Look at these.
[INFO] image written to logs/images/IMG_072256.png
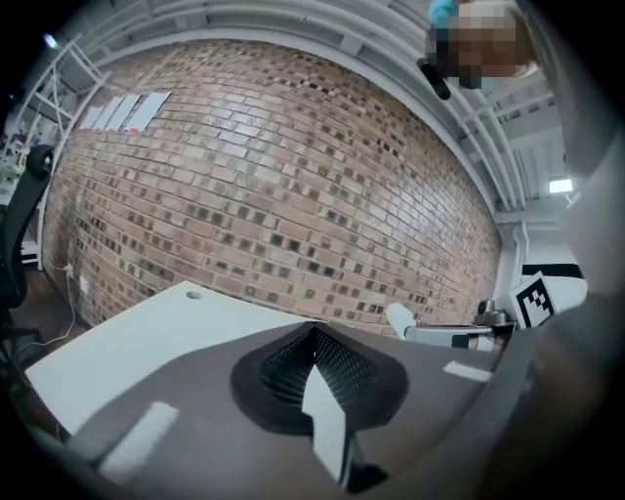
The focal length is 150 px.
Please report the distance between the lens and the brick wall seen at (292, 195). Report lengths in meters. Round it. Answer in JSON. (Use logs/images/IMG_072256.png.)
{"answer_m": 0.59}
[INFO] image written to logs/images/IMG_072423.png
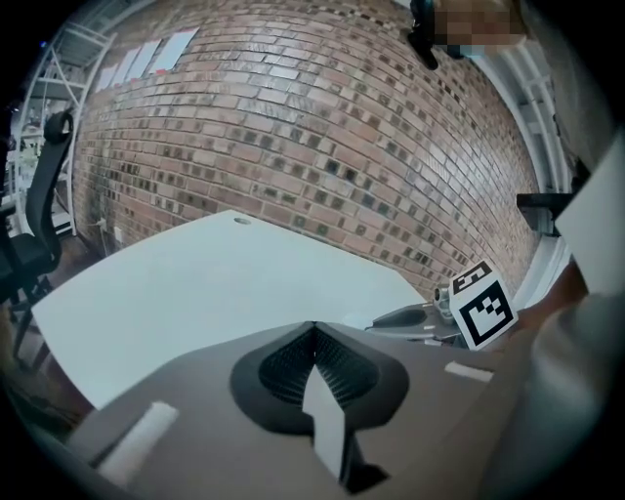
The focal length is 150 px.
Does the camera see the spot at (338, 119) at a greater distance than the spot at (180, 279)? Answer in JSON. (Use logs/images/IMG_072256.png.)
{"answer": true}
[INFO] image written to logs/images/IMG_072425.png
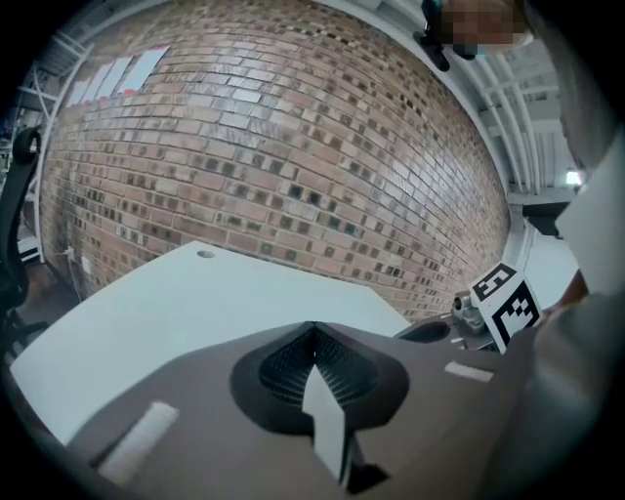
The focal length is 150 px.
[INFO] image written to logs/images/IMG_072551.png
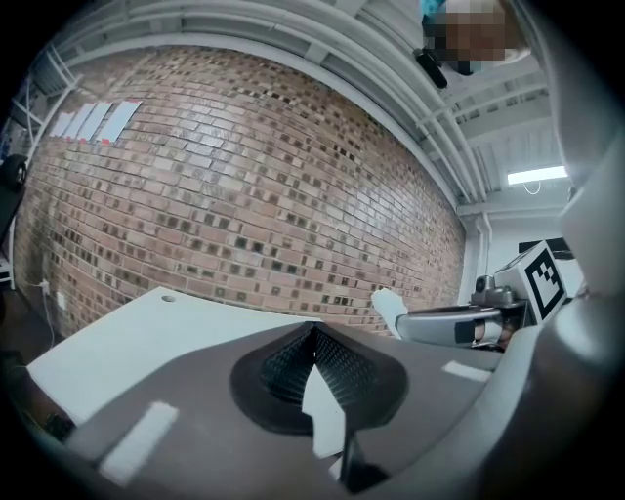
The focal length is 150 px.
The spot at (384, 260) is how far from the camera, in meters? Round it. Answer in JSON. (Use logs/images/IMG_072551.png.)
{"answer_m": 0.98}
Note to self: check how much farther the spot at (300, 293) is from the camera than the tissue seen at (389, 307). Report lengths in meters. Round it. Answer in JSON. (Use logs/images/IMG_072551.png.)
{"answer_m": 0.59}
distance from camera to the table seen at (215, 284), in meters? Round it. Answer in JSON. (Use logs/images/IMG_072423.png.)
{"answer_m": 0.20}
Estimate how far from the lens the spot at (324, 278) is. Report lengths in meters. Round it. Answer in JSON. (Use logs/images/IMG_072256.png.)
{"answer_m": 0.64}
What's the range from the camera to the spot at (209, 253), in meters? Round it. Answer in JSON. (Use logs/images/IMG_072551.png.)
{"answer_m": 0.56}
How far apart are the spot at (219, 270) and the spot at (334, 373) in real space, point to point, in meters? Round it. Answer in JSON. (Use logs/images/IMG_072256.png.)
{"answer_m": 0.60}
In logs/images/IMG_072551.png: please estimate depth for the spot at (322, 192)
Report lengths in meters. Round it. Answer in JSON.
{"answer_m": 0.77}
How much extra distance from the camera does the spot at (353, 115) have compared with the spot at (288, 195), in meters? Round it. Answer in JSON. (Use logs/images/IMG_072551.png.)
{"answer_m": 0.19}
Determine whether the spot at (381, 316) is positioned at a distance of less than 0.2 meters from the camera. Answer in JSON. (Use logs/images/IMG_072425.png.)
{"answer": false}
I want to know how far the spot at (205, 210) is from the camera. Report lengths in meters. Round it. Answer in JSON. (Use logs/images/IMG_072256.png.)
{"answer_m": 0.51}
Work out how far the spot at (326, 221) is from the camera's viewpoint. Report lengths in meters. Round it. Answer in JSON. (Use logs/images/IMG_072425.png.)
{"answer_m": 0.57}
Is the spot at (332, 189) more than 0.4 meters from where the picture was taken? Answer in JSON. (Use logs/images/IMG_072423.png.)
{"answer": true}
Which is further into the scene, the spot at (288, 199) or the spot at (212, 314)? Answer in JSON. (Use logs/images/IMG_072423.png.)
{"answer": "spot at (288, 199)"}
